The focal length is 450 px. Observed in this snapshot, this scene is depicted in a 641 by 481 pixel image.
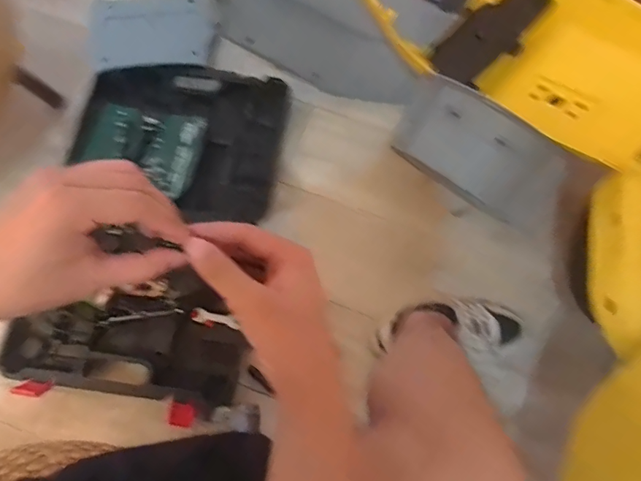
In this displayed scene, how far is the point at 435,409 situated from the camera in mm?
379

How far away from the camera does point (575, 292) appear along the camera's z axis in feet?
2.816

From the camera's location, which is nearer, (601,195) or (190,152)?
(601,195)

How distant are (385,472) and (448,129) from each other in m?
0.563

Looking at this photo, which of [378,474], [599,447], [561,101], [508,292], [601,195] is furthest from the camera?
[508,292]

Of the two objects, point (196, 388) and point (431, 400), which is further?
point (196, 388)

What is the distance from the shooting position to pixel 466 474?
339 millimetres

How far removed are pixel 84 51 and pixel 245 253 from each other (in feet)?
2.891

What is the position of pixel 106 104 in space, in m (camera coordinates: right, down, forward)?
(-0.438, -0.279, 0.928)

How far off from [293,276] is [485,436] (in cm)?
19.4

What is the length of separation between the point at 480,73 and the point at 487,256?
1.212 feet

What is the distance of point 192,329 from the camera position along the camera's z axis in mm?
829

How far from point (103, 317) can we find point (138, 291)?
0.073m

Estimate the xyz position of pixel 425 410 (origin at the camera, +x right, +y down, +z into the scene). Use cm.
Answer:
(8.8, 14.3, 38.3)

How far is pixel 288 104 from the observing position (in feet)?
3.159

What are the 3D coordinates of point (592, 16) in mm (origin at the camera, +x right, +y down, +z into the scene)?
(458, -377, 764)

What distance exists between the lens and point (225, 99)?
0.962 meters

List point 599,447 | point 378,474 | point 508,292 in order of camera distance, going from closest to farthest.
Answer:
point 378,474 < point 599,447 < point 508,292

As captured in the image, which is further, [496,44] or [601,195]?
[496,44]

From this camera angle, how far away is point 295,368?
297 millimetres

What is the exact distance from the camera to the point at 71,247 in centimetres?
26.3

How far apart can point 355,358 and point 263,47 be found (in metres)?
0.657

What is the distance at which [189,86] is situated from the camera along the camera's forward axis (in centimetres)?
95.3
